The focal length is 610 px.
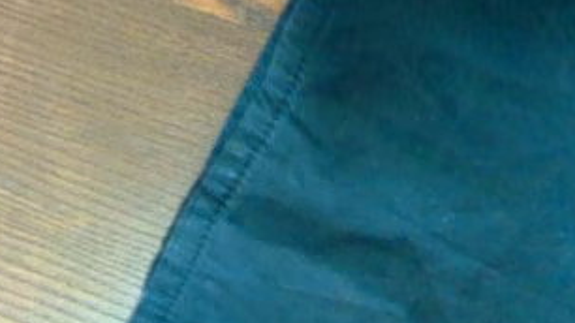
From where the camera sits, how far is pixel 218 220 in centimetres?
24.6

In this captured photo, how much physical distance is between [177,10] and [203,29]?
1.2cm

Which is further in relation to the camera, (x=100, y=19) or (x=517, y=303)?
(x=100, y=19)

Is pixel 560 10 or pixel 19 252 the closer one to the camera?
pixel 560 10

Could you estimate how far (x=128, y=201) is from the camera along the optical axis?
0.25 m

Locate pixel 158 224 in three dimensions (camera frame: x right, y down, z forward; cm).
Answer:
(-5.1, 2.6, 24.9)

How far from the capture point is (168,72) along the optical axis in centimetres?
24.8

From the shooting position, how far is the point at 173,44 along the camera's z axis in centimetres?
24.7

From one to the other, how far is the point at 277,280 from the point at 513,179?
0.10m

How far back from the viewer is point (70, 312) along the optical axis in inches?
9.98

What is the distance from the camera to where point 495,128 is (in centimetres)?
23.3

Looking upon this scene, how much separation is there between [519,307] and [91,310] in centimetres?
17.3

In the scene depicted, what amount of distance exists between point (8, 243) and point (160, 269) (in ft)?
0.21

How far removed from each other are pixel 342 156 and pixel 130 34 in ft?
0.31

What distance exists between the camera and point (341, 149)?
23.9cm

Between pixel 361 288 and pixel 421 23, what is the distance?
0.10m

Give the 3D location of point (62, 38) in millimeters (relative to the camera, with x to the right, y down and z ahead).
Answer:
(-87, -48, 252)

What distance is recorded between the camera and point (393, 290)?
0.24 metres

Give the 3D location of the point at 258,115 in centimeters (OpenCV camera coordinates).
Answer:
(-1.1, -1.7, 24.4)

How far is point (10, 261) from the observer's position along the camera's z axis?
10.08 inches
